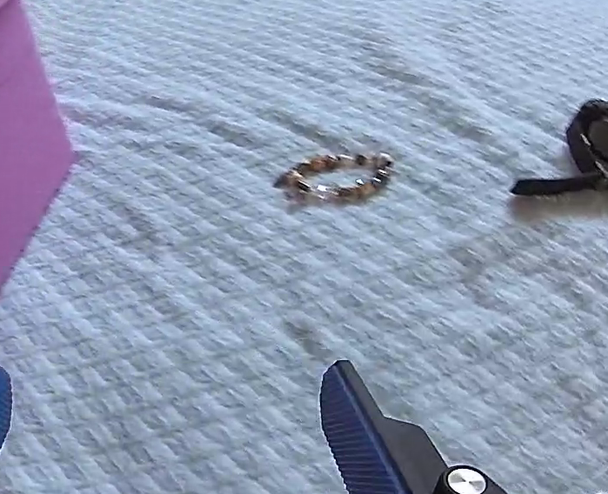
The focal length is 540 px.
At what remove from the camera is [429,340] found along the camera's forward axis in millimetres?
310

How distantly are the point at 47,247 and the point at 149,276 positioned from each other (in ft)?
0.302

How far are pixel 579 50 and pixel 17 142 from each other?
0.549 m

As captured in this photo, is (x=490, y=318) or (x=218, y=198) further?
(x=218, y=198)

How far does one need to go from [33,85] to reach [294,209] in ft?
0.689

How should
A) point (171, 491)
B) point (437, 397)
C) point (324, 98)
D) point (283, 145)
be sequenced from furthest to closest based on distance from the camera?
point (324, 98) → point (283, 145) → point (437, 397) → point (171, 491)

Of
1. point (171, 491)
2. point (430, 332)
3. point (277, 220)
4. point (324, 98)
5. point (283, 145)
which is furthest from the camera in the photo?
point (324, 98)

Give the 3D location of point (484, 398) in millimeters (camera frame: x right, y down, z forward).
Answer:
(107, 84, 287)

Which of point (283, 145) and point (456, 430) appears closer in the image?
point (456, 430)

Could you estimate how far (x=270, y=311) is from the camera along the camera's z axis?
327 millimetres

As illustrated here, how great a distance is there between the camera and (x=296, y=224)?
369mm

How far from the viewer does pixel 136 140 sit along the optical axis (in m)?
0.432

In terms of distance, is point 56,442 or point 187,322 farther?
point 187,322

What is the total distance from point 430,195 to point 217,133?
18.0cm

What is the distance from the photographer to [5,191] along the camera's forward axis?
0.330 metres

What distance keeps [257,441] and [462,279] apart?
0.533 ft

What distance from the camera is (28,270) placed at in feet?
1.162

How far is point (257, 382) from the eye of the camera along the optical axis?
298 millimetres

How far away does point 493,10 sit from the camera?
54.1 centimetres

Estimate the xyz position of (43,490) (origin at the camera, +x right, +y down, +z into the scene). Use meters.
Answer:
(-0.140, 0.141, 0.253)

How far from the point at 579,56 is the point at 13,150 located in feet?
1.782

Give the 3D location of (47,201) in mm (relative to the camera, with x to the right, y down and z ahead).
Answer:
(-203, -37, 390)

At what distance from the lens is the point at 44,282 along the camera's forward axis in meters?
0.346
